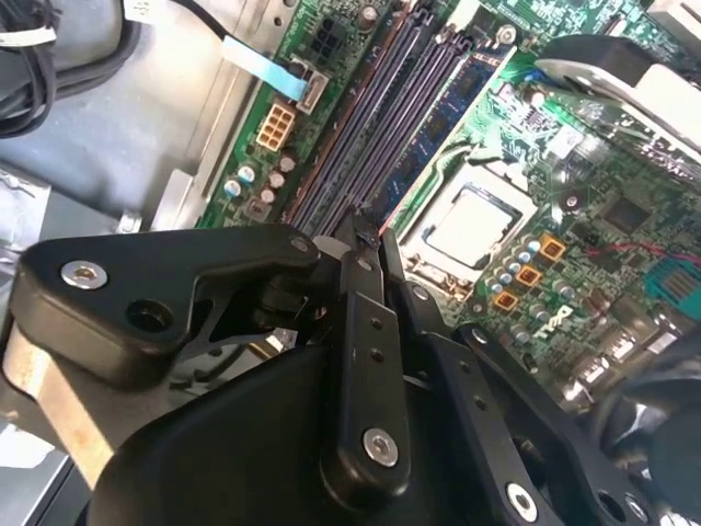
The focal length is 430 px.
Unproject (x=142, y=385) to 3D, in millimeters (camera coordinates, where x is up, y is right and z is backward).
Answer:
(-19, -32, -67)

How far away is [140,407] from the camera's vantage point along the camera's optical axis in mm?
66

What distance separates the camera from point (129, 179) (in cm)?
22.4

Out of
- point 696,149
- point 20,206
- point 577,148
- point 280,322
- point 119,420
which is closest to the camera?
point 119,420

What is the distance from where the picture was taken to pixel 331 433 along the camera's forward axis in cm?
6.5

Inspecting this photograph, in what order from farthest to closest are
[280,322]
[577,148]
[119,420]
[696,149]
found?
1. [577,148]
2. [696,149]
3. [280,322]
4. [119,420]

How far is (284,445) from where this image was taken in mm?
65

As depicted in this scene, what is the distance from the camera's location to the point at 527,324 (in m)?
0.253

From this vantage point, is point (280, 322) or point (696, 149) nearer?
point (280, 322)

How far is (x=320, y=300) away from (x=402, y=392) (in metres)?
0.042

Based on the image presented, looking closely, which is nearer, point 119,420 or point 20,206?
point 119,420

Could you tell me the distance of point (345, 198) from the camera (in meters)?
0.207

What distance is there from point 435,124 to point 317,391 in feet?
0.370

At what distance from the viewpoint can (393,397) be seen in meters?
0.075

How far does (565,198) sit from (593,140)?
0.029 meters

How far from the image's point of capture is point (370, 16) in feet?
0.553

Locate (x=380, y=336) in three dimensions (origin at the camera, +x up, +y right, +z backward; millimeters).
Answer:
(-16, 7, -90)

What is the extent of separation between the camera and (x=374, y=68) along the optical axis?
0.574 ft

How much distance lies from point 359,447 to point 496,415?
3.2 cm

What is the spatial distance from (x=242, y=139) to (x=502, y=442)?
170mm

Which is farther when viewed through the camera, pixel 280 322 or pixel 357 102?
pixel 357 102

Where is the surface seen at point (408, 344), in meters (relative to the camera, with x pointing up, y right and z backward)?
(-0.020, 0.014, -0.106)

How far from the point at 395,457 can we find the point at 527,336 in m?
0.209
